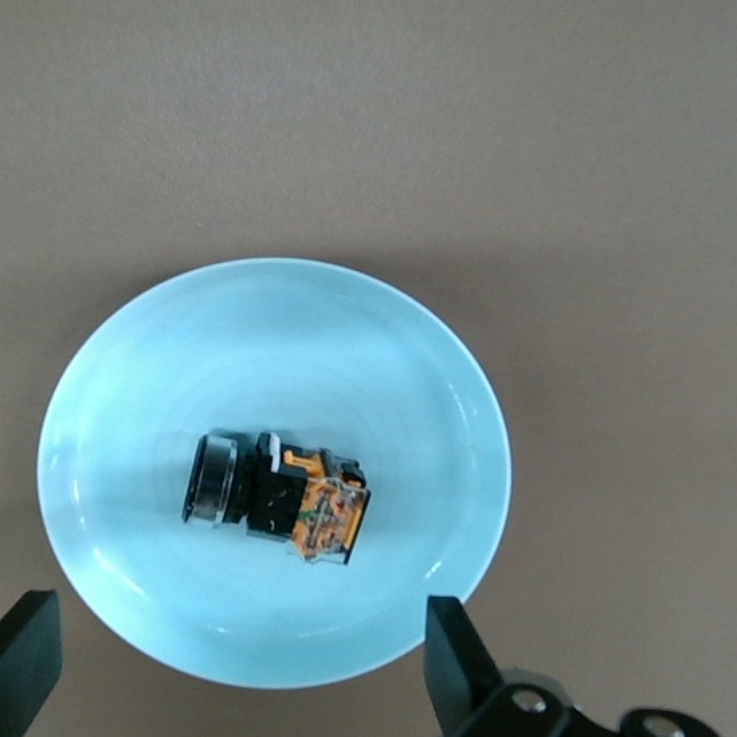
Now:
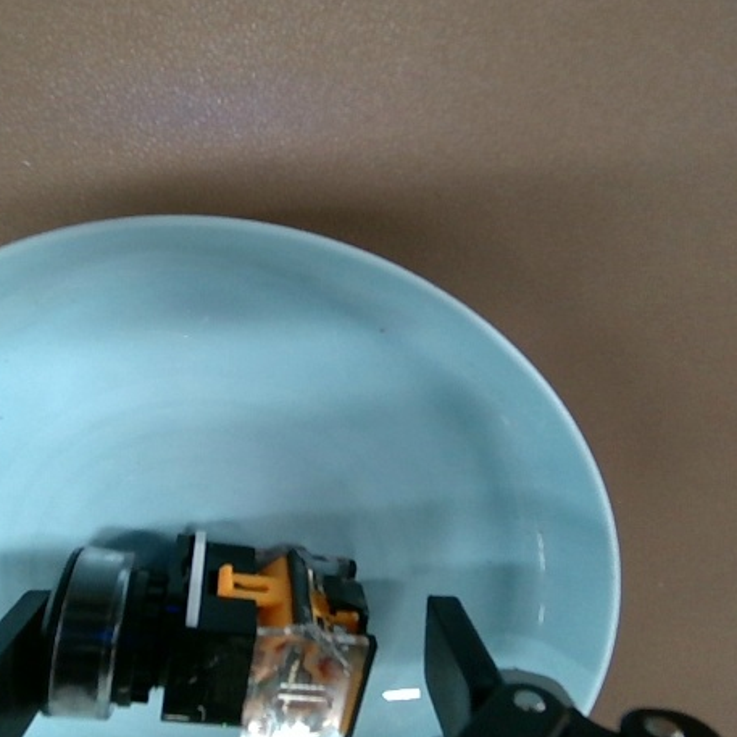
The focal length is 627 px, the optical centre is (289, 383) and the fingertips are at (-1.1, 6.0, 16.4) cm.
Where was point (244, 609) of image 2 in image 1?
[300, 470]
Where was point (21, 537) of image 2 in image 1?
[168, 434]
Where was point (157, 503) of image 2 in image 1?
[248, 418]
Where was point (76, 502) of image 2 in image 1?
[202, 416]
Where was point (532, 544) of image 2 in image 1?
[466, 456]
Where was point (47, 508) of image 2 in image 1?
[185, 418]
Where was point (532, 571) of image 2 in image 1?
[466, 472]
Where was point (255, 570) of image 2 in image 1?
[303, 456]
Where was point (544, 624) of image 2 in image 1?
[470, 495]
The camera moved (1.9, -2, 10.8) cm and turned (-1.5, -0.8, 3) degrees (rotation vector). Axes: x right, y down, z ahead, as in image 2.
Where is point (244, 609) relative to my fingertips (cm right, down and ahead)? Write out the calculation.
Same point in image 1: (300, 470)
Lens distortion: small
Corrected for the turn = (300, 470) rotated by (1.5, 0.8, -3) degrees = (313, 452)
Shift in y = 452 - 609 = -157 px
Pixels from centre = 452 - 383 = 69 px
Depth = (focal length × move down - pixels from centre × move ahead) / shift = (627 × (-2) - 69 × 10.8) / (-157) = (-1254 - 745.2) / (-157) = -1999.2 / (-157) = 12.7 cm
Right of the camera = (x - centre x) × depth / focal length = (244 - 289) × 12.7 / 627 = -0.9 cm
Down from the camera = (y - centre y) × depth / focal length = (609 - 383) × 12.7 / 627 = 4.6 cm
Offset = (right, down, depth) - fingertips = (-0.9, 4.6, 12.7) - (-1.1, 6.0, 16.4) = (0.2, -1.4, -3.7) cm
Between the fingers? maybe
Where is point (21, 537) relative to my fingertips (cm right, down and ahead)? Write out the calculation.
Same point in image 1: (168, 434)
Lens distortion: small
Corrected for the turn = (168, 434) rotated by (1.5, 0.8, -3) degrees = (180, 423)
Shift in x = 180 - 21 = 159 px
Pixels from centre = 180 - 289 = -109 px
Depth = (focal length × move right - pixels from centre × move ahead) / shift = (627 × 1.9 - (-109) × 10.8) / 159 = (1191.3 - (-1177.2)) / 159 = 2368.5 / 159 = 14.9 cm
Right of the camera = (x - centre x) × depth / focal length = (21 - 289) × 14.9 / 627 = -6.4 cm
Down from the camera = (y - centre y) × depth / focal length = (537 - 383) × 14.9 / 627 = 3.7 cm
Offset = (right, down, depth) - fingertips = (-6.4, 3.7, 14.9) - (-1.1, 6.0, 16.4) = (-5.3, -2.3, -1.5) cm
Between the fingers? no
